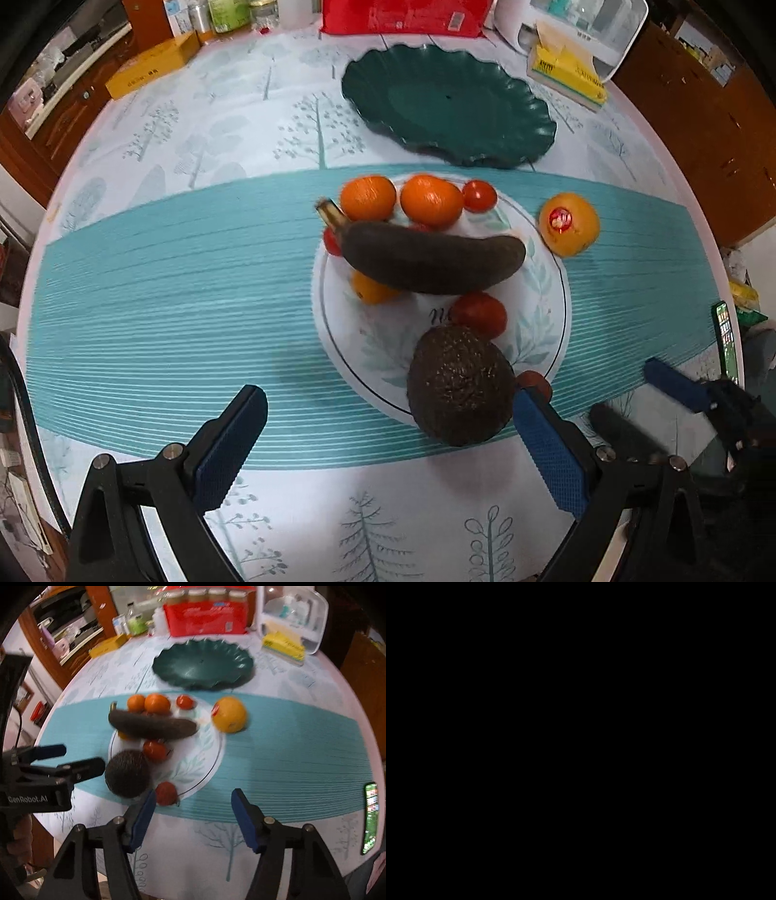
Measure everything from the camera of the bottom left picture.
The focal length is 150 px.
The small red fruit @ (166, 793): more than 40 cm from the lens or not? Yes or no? No.
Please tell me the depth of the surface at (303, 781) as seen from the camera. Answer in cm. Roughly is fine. It's roughly 18 cm from the lens.
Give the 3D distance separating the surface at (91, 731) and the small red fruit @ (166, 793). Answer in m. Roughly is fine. About 0.23 m, straight-line.
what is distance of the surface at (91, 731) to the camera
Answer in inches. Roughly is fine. The camera is 11 in from the surface at (91, 731).
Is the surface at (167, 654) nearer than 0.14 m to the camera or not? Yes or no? No.
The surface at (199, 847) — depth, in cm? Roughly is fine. Somewhere near 16 cm.
